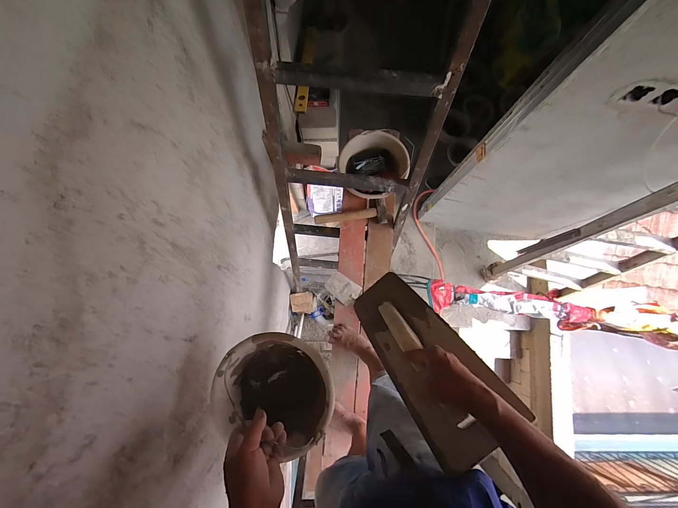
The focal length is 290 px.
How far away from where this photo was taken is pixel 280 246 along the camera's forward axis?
2204 millimetres

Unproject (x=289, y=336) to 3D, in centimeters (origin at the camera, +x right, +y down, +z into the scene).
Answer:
(-10.7, 17.8, 62.8)

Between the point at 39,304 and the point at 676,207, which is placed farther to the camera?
the point at 676,207

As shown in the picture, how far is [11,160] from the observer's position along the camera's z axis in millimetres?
277

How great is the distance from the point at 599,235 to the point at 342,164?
4.378 ft

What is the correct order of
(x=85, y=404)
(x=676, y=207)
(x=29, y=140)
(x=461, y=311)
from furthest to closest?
(x=461, y=311), (x=676, y=207), (x=85, y=404), (x=29, y=140)

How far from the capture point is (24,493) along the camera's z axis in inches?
12.39

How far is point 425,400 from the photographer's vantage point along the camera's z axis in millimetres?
506

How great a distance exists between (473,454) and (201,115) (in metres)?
0.816

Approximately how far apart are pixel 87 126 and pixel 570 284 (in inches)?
104.03

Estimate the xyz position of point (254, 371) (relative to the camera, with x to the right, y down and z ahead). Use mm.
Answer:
(-210, 293, 730)

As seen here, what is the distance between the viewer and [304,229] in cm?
126.0

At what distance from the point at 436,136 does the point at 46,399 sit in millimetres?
859

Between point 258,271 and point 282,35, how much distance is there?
35.13 inches

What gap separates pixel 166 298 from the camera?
1.820 ft

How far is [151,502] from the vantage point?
554mm

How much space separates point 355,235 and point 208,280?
1.995 ft

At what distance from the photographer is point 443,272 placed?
2.437 meters

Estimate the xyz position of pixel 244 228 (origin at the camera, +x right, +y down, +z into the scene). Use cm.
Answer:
(-31.9, -8.7, 98.4)

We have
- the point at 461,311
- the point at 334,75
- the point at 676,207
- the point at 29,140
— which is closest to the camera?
the point at 29,140

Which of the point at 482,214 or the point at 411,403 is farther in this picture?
the point at 482,214

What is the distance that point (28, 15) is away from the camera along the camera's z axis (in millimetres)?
282

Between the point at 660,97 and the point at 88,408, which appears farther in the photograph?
the point at 660,97
